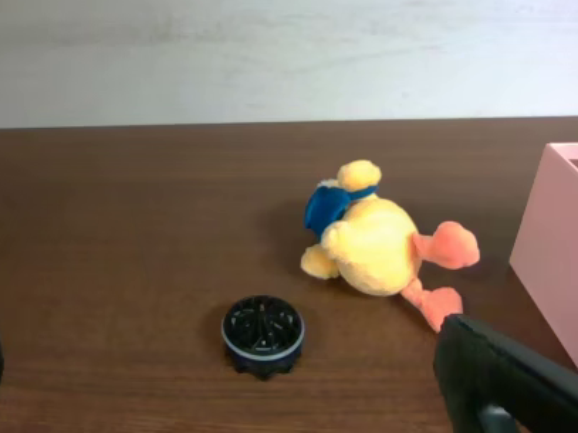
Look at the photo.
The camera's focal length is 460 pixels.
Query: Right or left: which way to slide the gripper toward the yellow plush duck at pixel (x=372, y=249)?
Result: right
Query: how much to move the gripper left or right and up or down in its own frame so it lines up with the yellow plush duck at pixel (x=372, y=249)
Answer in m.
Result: right: 0.100, then down: 0.104
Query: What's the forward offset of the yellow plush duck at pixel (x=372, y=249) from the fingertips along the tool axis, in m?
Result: 0.183
